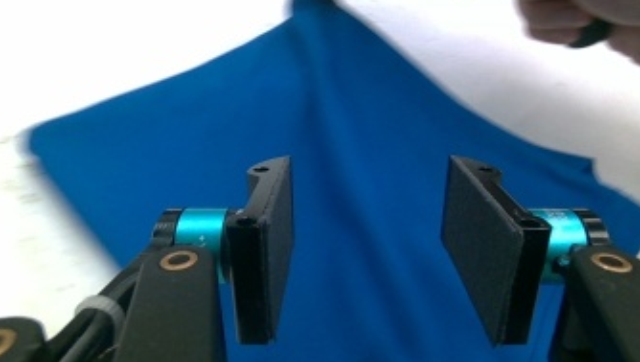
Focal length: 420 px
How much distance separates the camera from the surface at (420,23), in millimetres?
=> 283 millimetres
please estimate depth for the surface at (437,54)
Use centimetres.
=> 26.4 centimetres
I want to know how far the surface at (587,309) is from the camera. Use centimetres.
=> 6.3 centimetres
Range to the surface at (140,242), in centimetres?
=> 16.1 centimetres
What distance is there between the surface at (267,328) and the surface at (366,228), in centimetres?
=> 9.5 centimetres
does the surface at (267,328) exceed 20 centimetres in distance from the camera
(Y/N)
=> N
